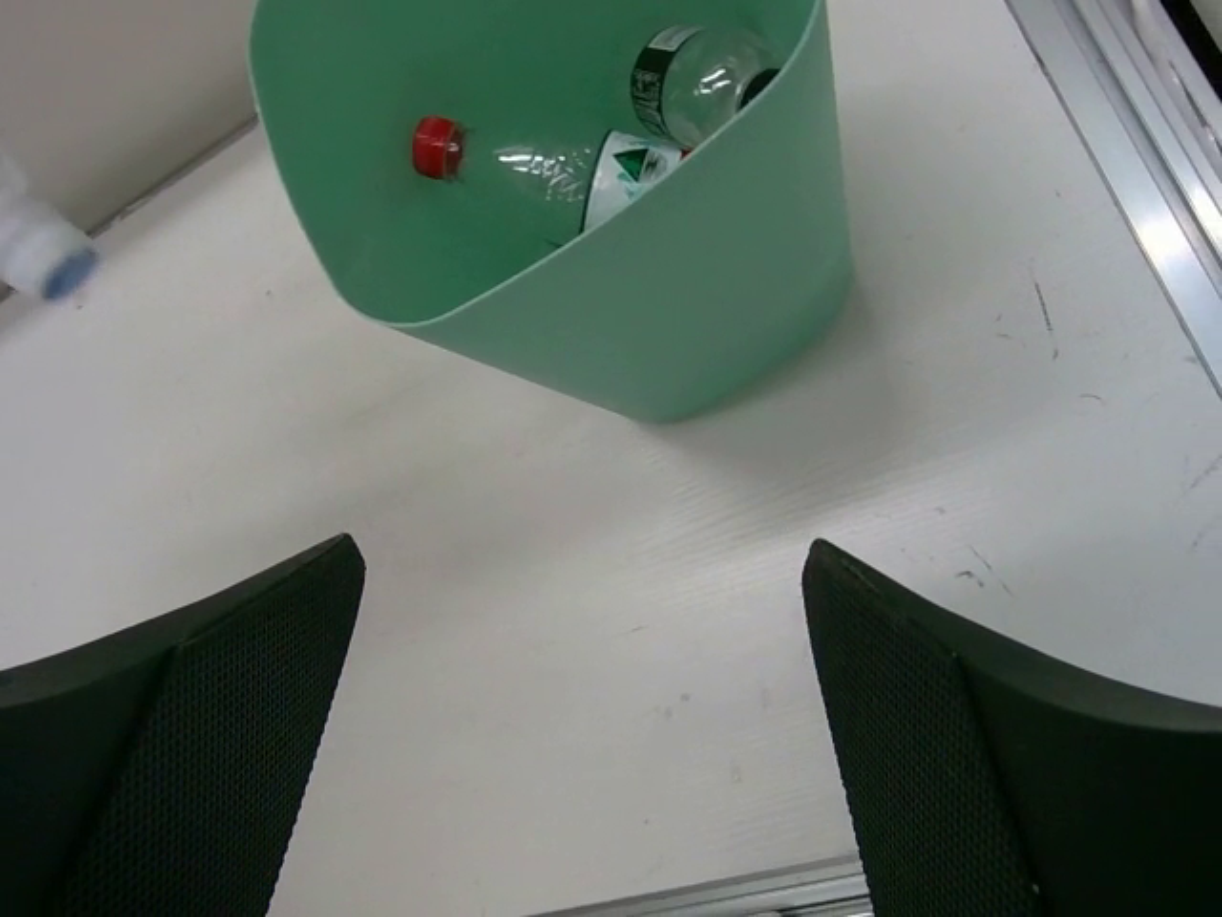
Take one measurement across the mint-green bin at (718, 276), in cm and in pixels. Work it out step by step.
Physical size ≈ 24.0 cm
Opposite edges: (296, 211), (844, 211)
Size in the image = 844 − 296 = 548 px
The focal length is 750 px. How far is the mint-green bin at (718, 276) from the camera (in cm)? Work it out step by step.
Depth = focal length × physical size / size in the image = 750 × 24.0 / 548 = 32.8 cm
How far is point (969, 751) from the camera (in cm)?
7.9
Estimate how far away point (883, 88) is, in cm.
47.0
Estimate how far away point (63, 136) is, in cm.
68.0
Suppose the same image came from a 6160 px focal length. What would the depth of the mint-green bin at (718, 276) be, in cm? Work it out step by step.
Depth = focal length × physical size / size in the image = 6160 × 24.0 / 548 = 269.8 cm
